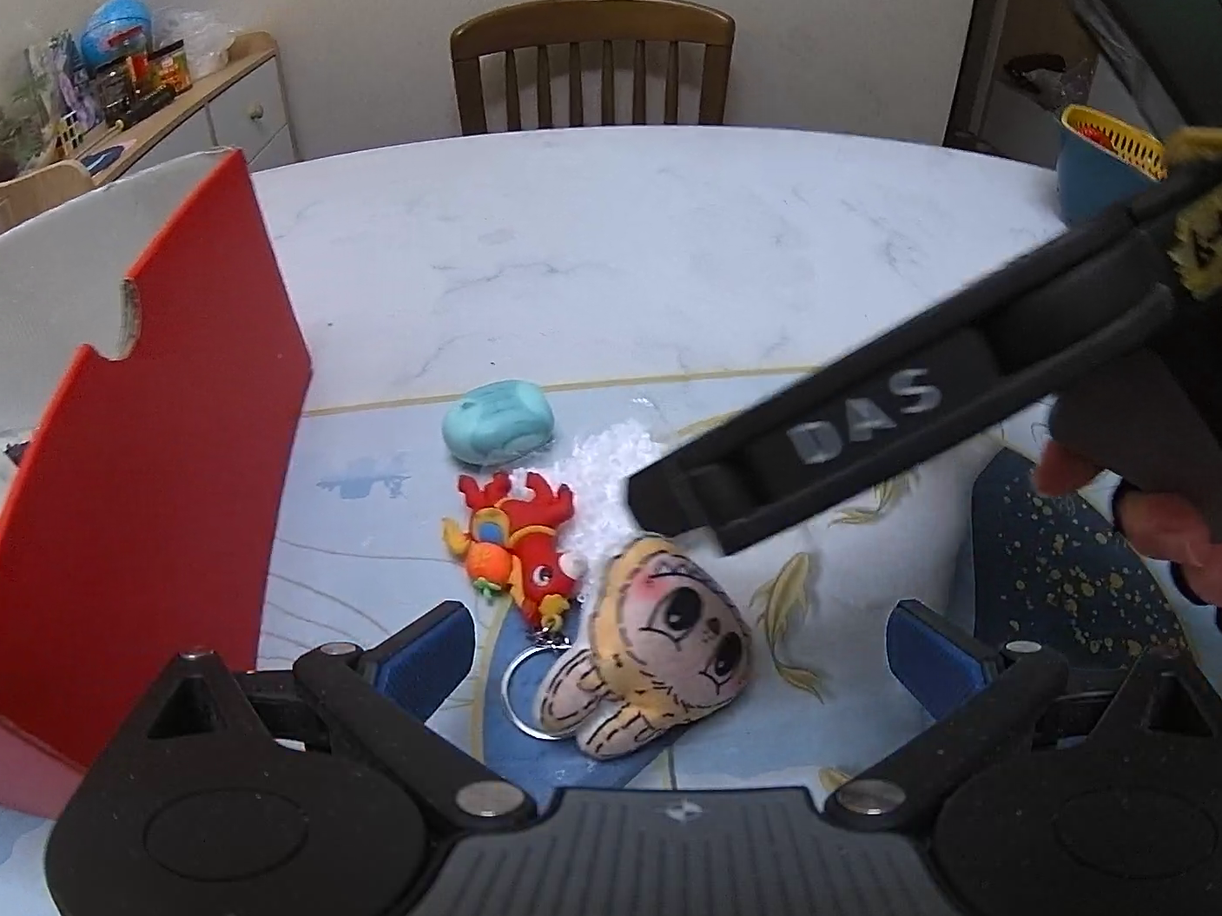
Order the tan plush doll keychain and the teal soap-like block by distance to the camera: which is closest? the tan plush doll keychain
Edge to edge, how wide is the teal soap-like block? ~1.5 in
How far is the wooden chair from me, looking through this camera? ~34.1 in
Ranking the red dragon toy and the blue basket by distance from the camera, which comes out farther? the blue basket
